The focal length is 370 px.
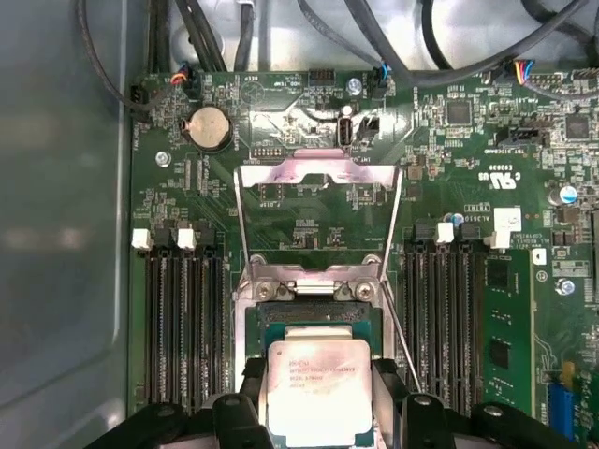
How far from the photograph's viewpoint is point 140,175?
0.602ft

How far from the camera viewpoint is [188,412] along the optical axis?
174 mm

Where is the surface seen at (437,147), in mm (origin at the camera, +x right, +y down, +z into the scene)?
(69, -40, 182)

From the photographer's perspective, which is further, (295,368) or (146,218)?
(146,218)

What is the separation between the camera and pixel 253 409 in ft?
0.347

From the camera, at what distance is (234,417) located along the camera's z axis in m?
0.099

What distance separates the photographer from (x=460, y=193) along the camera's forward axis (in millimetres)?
180

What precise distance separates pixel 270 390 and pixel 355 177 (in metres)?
0.093

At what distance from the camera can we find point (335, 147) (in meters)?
0.180

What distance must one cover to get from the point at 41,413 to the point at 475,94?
0.741 ft

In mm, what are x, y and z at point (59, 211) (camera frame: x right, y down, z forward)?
(-87, -6, 134)

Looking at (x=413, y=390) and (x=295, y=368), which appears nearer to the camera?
(x=295, y=368)

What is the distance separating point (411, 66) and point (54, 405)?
220mm

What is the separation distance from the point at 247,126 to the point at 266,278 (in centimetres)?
7.5

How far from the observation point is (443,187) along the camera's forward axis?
18.1cm

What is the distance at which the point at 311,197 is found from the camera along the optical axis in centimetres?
18.2

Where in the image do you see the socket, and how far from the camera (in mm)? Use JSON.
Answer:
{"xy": [317, 313], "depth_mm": 165}

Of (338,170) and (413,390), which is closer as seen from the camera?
(338,170)
